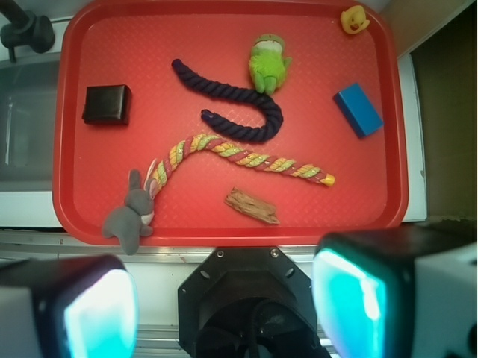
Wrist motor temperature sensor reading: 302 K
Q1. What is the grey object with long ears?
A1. It is a toy rabbit.

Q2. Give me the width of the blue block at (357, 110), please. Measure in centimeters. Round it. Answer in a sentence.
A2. The blue block at (357, 110) is approximately 3 centimeters in width.

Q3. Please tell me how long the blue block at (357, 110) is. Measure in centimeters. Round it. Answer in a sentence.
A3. The longest visible dimension of the blue block at (357, 110) is 6 centimeters.

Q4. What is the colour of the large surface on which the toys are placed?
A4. Red

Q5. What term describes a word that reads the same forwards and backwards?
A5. A palindrome

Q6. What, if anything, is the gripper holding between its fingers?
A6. The gripper is not holding anything.

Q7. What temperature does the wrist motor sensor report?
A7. 302 K

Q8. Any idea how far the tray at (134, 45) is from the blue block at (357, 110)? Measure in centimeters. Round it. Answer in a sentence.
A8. Going straight from the tray at (134, 45) to the blue block at (357, 110) covers 28 centimeters.

